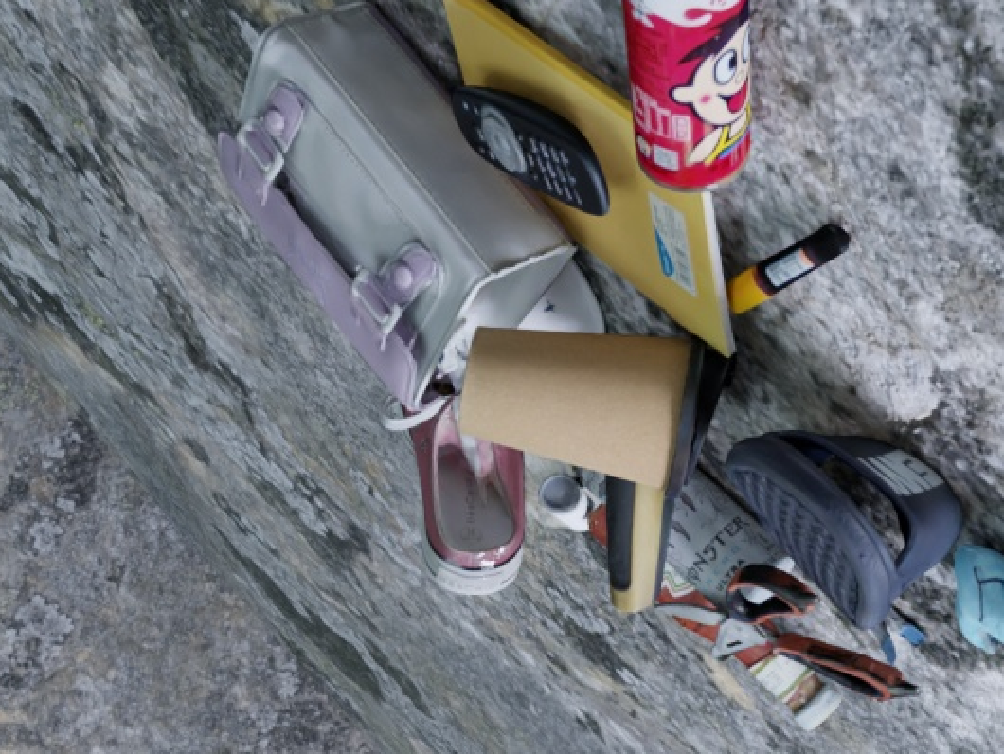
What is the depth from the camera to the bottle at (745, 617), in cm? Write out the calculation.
Opposite edges: (670, 532), (842, 699)
Actual span parallel to the image plane ≈ 16.1 cm
Span in pixels = √((842 − 670)² + (699 − 532)²) = 240 px
Focal length ≈ 1740 px
Depth = focal length × actual span ÷ span in pixels = 1740 × 16.1 ÷ 240 = 116.7 cm
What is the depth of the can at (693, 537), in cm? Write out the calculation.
Opposite edges: (590, 516), (791, 569)
Actual span parallel to the image plane ≈ 13.2 cm
Span in pixels = √((791 − 590)² + (569 − 516)²) = 208 px
Depth = focal length × actual span ÷ span in pixels = 1740 × 13.2 ÷ 208 = 110.4 cm
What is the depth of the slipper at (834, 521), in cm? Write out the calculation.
Opposite edges: (734, 445), (887, 617)
Actual span parallel to the image plane ≈ 12.0 cm
Span in pixels = √((887 − 734)² + (617 − 445)²) = 230 px
Depth = focal length × actual span ÷ span in pixels = 1740 × 12.0 ÷ 230 = 90.8 cm
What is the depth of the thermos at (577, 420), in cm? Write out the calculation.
Opposite edges: (466, 364), (706, 429)
Actual span parallel to the image plane ≈ 13.6 cm
Span in pixels = √((706 − 466)² + (429 − 364)²) = 249 px
Depth = focal length × actual span ÷ span in pixels = 1740 × 13.6 ÷ 249 = 95.0 cm
